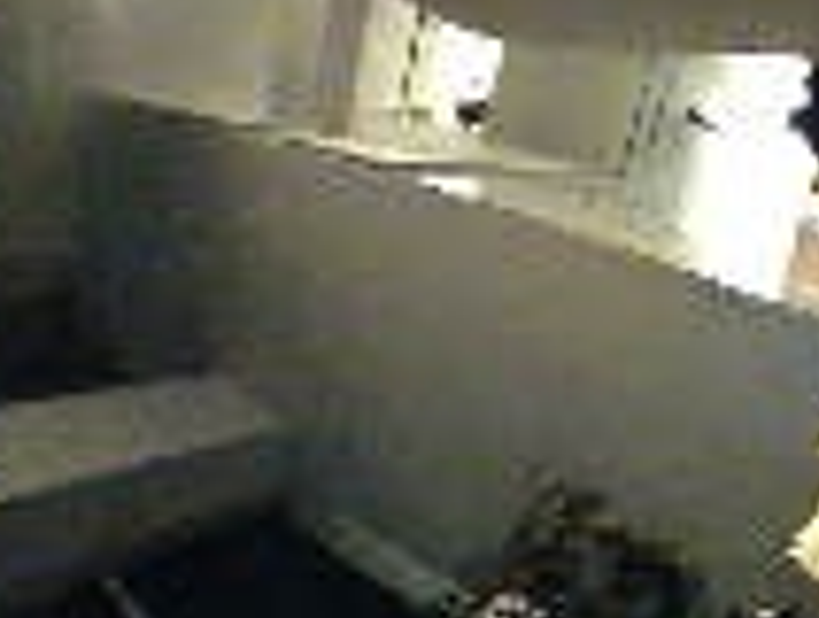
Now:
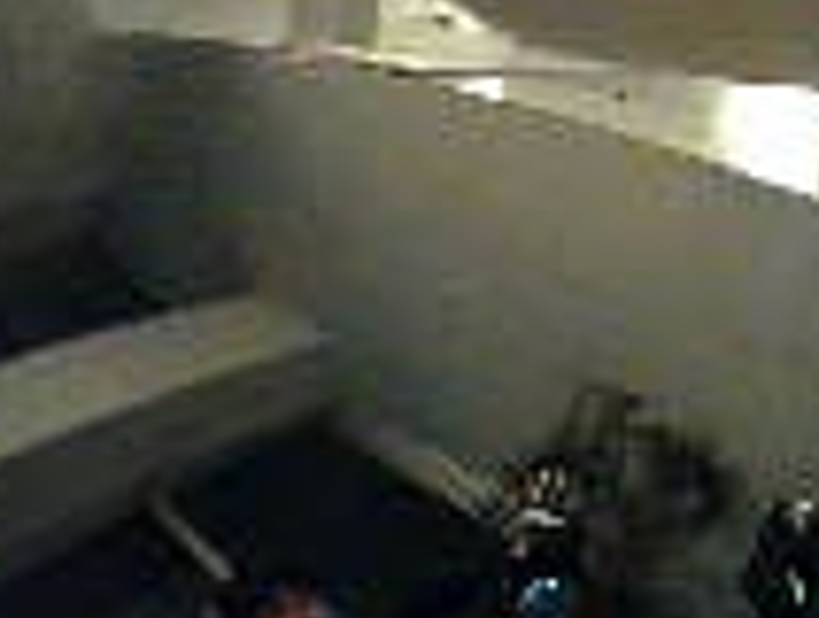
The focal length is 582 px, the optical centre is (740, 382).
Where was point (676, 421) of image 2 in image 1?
[638, 525]
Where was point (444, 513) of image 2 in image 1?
[399, 610]
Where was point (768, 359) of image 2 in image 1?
[730, 463]
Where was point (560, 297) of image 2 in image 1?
[523, 396]
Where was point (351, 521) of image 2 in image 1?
[303, 612]
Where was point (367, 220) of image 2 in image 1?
[335, 308]
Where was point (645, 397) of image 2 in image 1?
[607, 499]
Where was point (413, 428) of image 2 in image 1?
[371, 522]
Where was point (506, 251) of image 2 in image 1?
[471, 348]
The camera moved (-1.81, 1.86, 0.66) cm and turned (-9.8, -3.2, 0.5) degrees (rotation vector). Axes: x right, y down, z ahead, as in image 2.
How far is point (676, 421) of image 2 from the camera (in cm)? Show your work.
Same point in image 1: (638, 525)
Lens distortion: small
Without the rotation = (638, 525) rotated by (9.8, 3.2, -0.5) degrees = (674, 423)
Shift in x = 674 - 676 = -2 px, too small to triangulate
Estimated depth ≈ 225.5 cm
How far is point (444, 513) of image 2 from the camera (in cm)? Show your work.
Same point in image 1: (399, 610)
Lens distortion: too large to triangulate
Estimated depth ≈ 260.3 cm
